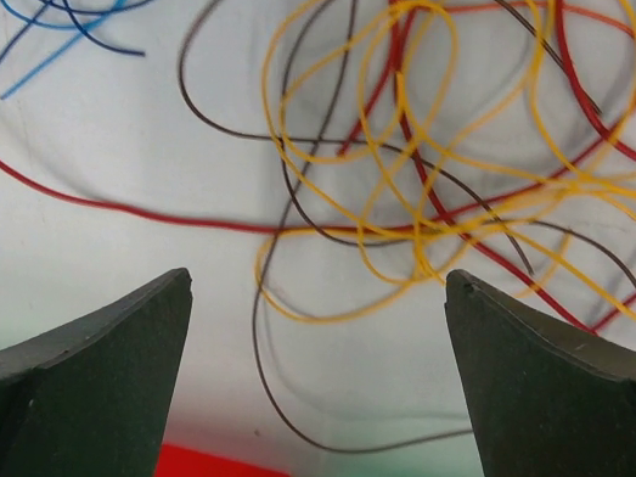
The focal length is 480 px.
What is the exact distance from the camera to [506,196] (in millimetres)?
201

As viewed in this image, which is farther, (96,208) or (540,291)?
(96,208)

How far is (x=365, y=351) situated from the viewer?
0.779ft

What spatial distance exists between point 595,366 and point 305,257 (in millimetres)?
164

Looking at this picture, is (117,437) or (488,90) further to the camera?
(488,90)

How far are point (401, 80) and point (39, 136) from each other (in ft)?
0.595

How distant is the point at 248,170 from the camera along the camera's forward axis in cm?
22.3

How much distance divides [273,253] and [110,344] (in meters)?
0.140

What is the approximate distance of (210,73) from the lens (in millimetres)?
213

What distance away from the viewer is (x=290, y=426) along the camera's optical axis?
0.258 metres

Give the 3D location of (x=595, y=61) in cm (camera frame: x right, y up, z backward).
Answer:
(10.9, 7.0, -18.3)

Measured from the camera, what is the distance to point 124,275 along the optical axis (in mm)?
251

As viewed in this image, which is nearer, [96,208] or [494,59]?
[494,59]

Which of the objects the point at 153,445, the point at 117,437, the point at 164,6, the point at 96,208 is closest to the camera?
the point at 117,437

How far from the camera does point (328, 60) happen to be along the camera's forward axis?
20.2 centimetres

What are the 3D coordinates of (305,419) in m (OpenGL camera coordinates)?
(-0.006, -0.096, -0.255)

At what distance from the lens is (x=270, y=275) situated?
0.772ft

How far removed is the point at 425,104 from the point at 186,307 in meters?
0.128

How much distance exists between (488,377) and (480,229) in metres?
0.109

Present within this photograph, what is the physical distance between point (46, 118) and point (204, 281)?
113mm

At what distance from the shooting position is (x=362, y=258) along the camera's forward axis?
0.224 m

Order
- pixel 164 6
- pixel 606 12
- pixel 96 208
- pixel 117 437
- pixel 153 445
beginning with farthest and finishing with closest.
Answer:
pixel 96 208 > pixel 164 6 > pixel 606 12 > pixel 153 445 > pixel 117 437

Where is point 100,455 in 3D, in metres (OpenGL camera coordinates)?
(-0.041, -0.041, -0.090)
